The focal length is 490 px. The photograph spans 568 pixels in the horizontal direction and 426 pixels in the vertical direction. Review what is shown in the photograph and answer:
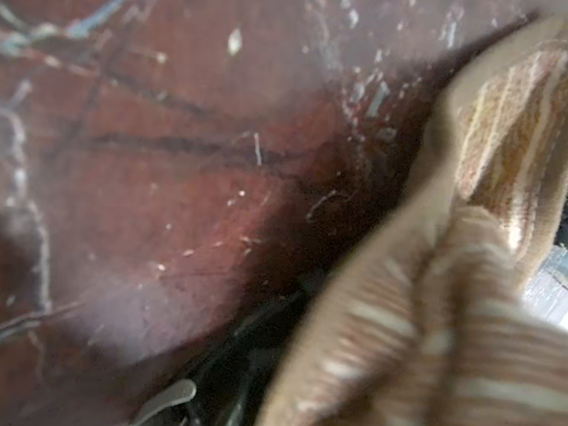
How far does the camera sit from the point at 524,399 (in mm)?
88

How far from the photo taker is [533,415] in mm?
87

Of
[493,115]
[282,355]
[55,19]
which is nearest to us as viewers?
[55,19]

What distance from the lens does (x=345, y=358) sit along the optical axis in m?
0.099

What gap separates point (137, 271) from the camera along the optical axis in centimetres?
8.1

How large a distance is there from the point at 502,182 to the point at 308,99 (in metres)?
0.090

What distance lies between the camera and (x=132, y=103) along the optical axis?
2.55 inches

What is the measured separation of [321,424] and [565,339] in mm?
46

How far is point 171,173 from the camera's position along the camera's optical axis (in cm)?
7.6

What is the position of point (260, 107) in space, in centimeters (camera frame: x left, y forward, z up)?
(0.5, 8.3, 1.7)

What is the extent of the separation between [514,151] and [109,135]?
129mm

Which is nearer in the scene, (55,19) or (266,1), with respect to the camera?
(55,19)

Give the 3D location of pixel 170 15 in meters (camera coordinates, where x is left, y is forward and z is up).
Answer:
(0.015, 0.063, 0.024)

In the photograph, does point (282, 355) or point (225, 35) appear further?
point (282, 355)

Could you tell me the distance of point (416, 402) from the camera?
0.094 metres

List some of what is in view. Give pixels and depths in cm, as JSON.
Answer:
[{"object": "cloth", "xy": [446, 393], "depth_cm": 9.2}, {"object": "black strap", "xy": [237, 364], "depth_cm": 10.9}, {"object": "metal buckle", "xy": [163, 417], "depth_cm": 10.1}]

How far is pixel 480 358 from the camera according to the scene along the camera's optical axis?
0.302ft
